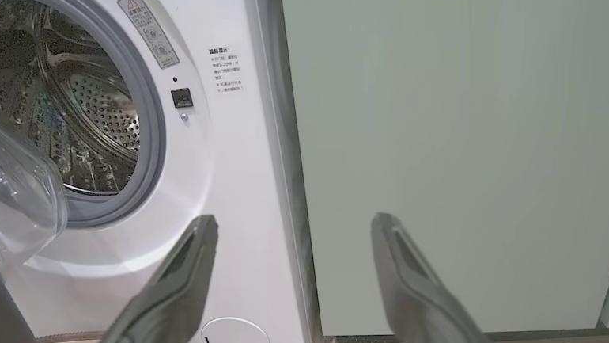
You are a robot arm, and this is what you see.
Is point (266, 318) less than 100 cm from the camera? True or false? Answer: True.
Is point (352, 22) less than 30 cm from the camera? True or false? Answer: False.
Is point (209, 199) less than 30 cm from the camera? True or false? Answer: False.
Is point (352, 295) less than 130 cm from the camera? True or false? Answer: True.
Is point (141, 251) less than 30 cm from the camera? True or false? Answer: False.
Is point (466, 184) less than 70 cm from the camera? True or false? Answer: True.
